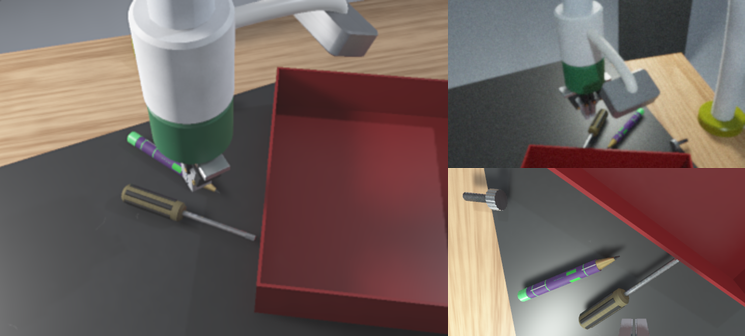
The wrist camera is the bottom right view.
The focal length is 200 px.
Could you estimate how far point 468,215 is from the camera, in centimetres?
23.4 cm
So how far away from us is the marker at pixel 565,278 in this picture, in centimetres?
22.8 cm
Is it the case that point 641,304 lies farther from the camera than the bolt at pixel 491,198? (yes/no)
Yes
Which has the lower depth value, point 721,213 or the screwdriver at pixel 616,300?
Point 721,213
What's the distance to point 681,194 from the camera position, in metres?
0.178 m
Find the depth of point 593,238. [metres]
0.217 m
